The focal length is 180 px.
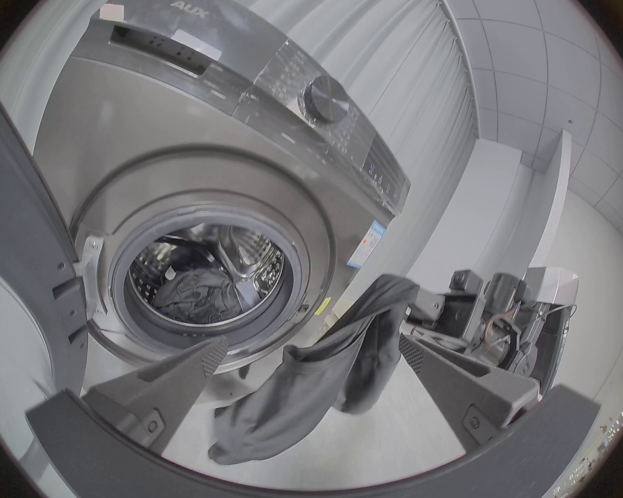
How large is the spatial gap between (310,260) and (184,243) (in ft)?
1.26

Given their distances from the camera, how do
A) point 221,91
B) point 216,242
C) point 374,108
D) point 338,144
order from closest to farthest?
1. point 221,91
2. point 338,144
3. point 216,242
4. point 374,108

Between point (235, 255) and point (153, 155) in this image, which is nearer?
point (153, 155)

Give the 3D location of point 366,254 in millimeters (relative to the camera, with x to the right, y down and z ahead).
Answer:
(129, 14, 414)

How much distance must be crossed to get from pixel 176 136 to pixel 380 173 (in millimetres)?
308

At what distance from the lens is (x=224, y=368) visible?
0.35 metres

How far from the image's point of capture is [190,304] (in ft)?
1.25

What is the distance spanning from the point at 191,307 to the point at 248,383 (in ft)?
1.01

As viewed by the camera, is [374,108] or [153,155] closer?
[153,155]

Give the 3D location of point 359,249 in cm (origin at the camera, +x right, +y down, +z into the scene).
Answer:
(10.6, 0.2, 38.9)

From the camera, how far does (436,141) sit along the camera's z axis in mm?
1228

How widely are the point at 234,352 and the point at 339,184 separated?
0.40 metres

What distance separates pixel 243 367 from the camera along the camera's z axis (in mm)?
397

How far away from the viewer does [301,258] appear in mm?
316

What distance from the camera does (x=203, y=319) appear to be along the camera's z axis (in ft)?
1.22

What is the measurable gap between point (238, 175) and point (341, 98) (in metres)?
0.16

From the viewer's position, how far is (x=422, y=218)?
5.541 ft

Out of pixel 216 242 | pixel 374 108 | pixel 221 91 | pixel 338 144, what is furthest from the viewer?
pixel 374 108

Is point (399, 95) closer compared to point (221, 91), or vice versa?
point (221, 91)

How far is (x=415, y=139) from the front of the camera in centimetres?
108.4

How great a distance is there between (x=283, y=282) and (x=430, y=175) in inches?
67.56

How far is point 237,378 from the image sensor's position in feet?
1.35

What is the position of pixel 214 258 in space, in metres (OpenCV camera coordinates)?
(-0.308, 0.030, 0.529)
